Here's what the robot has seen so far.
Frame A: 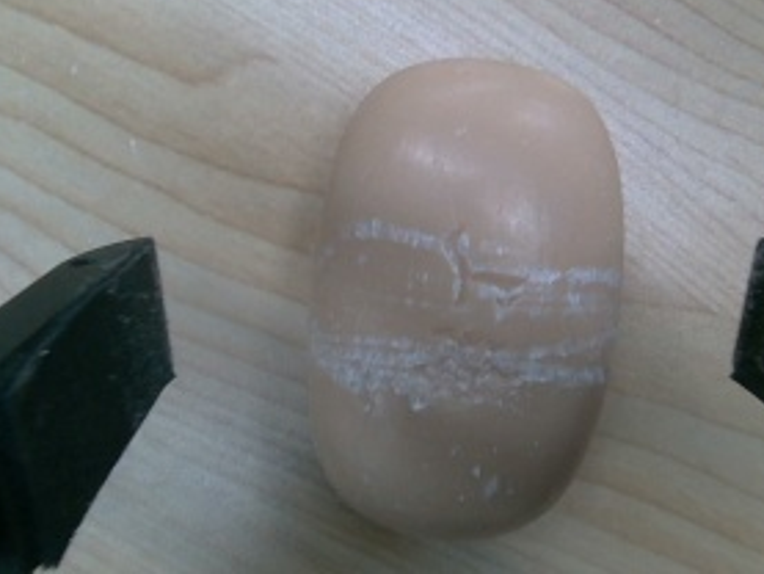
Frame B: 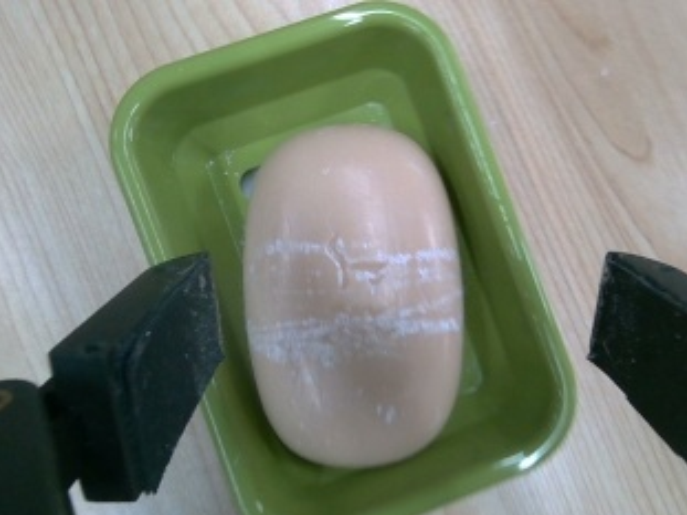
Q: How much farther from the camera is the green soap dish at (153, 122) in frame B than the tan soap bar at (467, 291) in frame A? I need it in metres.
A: 0.022
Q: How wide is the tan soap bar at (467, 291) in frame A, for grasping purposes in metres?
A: 0.055
